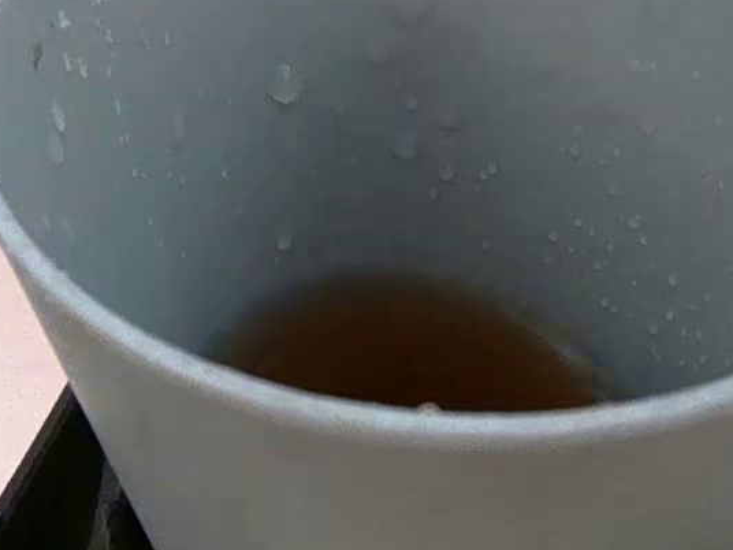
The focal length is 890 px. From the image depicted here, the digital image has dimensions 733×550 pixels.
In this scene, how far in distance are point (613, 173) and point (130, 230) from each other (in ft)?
0.18

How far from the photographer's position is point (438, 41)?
107mm

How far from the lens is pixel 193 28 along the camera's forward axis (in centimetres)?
9.3

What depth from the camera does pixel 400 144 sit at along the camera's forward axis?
4.53 inches

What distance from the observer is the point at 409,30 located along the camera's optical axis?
0.11m

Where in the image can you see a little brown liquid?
(413, 341)

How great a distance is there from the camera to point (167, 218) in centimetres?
9.8

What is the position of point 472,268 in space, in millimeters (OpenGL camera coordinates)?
(14, 1, -122)

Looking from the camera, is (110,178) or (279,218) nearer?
(110,178)

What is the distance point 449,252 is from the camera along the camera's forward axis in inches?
4.82

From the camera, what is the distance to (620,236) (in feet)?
0.36

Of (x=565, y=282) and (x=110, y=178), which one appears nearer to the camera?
(x=110, y=178)

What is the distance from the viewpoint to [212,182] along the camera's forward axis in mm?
104

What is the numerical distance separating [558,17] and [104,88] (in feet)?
0.16

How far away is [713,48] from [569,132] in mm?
20

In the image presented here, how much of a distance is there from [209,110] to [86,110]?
0.75 inches

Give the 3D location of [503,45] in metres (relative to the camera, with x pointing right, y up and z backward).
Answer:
(0.016, 0.026, -0.105)
